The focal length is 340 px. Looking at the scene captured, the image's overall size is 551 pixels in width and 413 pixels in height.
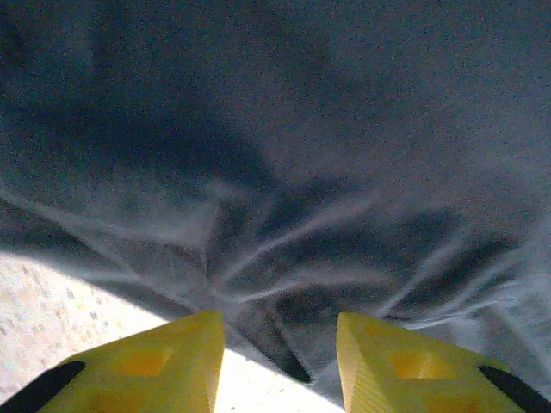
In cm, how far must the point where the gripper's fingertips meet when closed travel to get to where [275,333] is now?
8.1

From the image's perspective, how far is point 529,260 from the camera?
0.178 meters

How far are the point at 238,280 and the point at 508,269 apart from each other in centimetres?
14.2

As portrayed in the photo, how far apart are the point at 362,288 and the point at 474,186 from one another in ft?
0.247

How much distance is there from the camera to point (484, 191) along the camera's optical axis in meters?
0.165

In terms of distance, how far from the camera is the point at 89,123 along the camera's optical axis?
12.0cm

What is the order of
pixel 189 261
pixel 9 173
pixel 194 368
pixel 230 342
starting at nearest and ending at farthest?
pixel 194 368 → pixel 9 173 → pixel 189 261 → pixel 230 342

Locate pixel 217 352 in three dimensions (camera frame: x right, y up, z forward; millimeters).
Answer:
(-15, -39, 88)

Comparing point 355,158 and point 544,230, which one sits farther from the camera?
point 544,230

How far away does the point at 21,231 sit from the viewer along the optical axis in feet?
0.421

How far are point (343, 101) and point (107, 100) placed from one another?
0.296 ft

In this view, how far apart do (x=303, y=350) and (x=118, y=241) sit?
4.17 inches

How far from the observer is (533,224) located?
175 millimetres

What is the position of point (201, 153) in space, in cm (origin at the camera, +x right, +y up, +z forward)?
(-2.8, 2.0, 13.0)

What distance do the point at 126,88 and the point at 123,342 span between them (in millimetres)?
87

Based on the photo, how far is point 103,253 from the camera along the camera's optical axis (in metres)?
0.135

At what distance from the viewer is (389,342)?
7.2cm

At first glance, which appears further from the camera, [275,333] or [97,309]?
[275,333]

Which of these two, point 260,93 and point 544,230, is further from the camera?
point 544,230

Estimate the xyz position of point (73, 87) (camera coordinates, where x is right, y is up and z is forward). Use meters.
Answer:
(-0.070, 0.041, 0.115)

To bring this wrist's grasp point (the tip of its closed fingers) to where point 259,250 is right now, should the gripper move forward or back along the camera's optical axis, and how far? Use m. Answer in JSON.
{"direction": "forward", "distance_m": 0.048}

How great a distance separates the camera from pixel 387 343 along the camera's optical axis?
0.234 feet

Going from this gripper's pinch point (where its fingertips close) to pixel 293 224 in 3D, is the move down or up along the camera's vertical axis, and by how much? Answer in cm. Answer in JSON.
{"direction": "up", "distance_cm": 2.7}

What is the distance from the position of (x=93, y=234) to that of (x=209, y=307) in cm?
5.9

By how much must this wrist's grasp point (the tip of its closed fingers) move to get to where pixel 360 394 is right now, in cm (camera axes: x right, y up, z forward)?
(1.7, -0.6, -2.3)

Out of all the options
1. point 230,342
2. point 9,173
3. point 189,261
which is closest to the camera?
point 9,173

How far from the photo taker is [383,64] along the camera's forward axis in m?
0.135
